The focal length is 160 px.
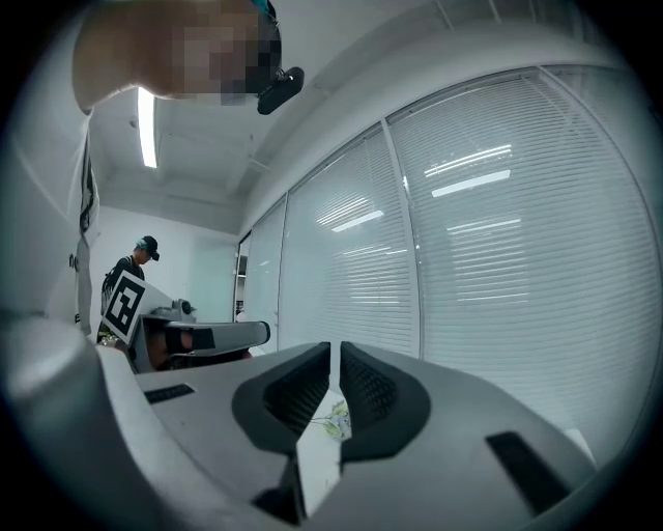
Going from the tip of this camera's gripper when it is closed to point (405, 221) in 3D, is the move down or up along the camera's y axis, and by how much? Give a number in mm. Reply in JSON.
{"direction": "up", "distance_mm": 235}

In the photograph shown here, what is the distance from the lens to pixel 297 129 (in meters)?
1.80

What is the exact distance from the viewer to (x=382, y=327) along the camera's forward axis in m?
0.63

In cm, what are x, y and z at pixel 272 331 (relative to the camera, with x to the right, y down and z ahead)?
(-54.2, 61.6, 130.4)

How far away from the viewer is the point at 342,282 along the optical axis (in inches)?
32.82

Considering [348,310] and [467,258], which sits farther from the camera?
[348,310]

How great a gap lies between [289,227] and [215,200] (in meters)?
2.76

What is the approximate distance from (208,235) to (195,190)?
1.10 meters

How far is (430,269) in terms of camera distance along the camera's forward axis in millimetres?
541

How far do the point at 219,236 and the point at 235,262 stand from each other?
641 mm

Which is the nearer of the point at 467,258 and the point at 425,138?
the point at 467,258

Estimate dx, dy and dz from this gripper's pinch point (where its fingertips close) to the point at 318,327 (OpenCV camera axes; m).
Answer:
(-0.079, 0.333, 0.798)

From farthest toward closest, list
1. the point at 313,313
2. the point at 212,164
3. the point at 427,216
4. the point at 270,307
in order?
the point at 212,164, the point at 270,307, the point at 313,313, the point at 427,216

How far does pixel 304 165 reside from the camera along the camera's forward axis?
1.40m

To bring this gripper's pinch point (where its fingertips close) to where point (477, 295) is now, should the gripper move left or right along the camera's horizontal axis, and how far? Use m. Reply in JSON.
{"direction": "right", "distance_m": 0.490}

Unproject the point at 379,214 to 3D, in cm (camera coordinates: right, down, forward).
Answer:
(23.2, -24.4, 73.8)

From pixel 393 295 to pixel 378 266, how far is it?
148mm

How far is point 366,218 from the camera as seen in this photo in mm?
794

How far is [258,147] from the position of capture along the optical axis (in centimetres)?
191.7

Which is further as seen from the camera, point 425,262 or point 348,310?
point 348,310

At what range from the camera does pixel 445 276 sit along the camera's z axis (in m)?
0.50

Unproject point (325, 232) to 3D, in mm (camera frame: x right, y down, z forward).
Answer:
(-46, -199, 1005)

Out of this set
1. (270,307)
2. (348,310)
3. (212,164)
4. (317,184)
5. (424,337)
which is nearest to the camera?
(424,337)

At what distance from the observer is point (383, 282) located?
0.67m

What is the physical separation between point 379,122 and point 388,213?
69.3cm

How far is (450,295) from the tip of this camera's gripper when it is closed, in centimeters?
56.5

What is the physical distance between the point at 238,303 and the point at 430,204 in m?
3.36
